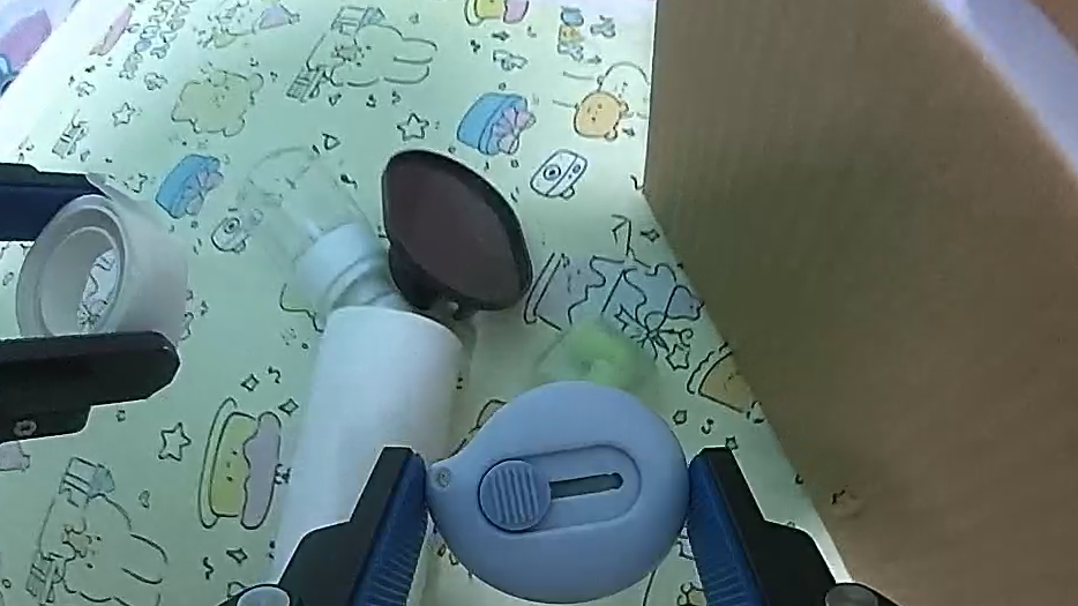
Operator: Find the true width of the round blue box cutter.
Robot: 1.6 inches
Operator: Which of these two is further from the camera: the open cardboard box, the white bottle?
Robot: The white bottle
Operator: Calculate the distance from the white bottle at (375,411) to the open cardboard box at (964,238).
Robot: 6.4 inches
